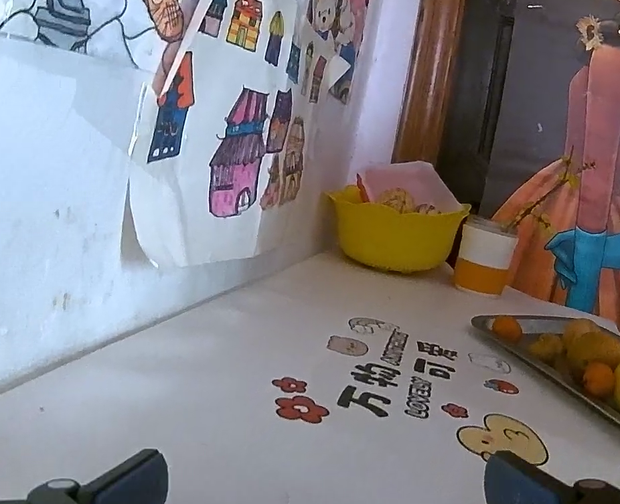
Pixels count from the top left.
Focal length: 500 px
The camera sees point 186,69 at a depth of 0.327 m.
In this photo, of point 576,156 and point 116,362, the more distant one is point 576,156.
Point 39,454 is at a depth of 0.173 m.
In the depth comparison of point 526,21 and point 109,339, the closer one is point 109,339.
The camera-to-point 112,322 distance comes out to 0.309 m.
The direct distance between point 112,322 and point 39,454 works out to 0.143 m.
